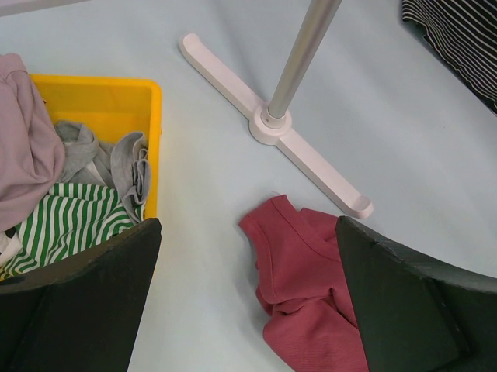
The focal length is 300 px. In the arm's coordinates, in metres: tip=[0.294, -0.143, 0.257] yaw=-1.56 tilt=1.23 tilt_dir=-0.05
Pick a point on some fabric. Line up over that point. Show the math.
Fabric: pixel (311, 331)
Spot straight below the gripper: (220, 268)
Error right in the picture ≈ 0.096 m
Error up in the picture ≈ -0.070 m
Picture right, in the arm's axes = (cos(yaw), sin(yaw)) = (cos(-1.56), sin(-1.56)) = (0.011, -1.000)
Picture up, in the arm's axes = (-sin(yaw), cos(yaw)) = (1.000, 0.011)
Move = error right × picture right + error up × picture up = 0.096 × (0.011, -1.000) + (-0.070) × (1.000, 0.011) = (-0.069, -0.097) m
New position = tip + move = (0.294, -0.143) + (-0.069, -0.097) = (0.225, -0.240) m
Distance to move = √((-0.069)² + (-0.097)²) = 0.119 m
Already lined up (within 0.02 m)? 0.119 ≥ 0.02, so no
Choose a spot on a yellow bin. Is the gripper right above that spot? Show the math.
Yellow bin: pixel (116, 108)
Spot straight below the gripper: (220, 268)
Error right in the picture ≈ -0.146 m
Error up in the picture ≈ 0.207 m
Picture right, in the arm's axes = (cos(yaw), sin(yaw)) = (cos(-1.56), sin(-1.56)) = (0.011, -1.000)
Picture up, in the arm's axes = (-sin(yaw), cos(yaw)) = (1.000, 0.011)
Move = error right × picture right + error up × picture up = -0.146 × (0.011, -1.000) + 0.207 × (1.000, 0.011) = (0.205, 0.148) m
New position = tip + move = (0.294, -0.143) + (0.205, 0.148) = (0.499, 0.005) m
Distance to move = √(0.205² + 0.148²) = 0.253 m
Lined up (within 0.02 m)? 0.253 ≥ 0.02, so no
